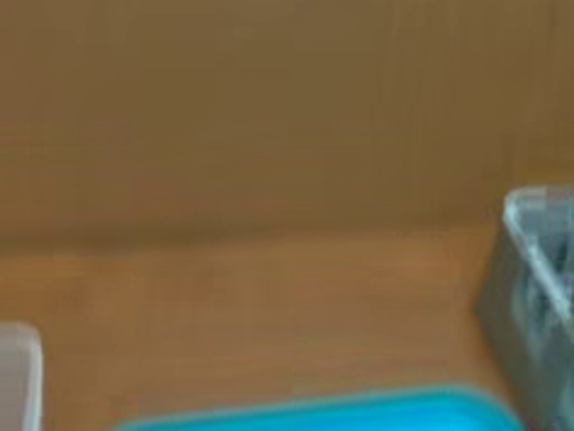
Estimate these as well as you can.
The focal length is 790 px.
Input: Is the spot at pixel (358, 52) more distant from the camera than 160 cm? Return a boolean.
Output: false
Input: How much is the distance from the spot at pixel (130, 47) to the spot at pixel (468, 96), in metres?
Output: 0.29 m
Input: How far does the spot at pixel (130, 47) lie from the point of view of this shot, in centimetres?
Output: 64 cm
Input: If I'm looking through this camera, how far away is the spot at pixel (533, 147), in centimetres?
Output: 74 cm
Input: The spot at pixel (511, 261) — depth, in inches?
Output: 24 in
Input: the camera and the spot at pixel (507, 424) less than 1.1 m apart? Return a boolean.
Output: true
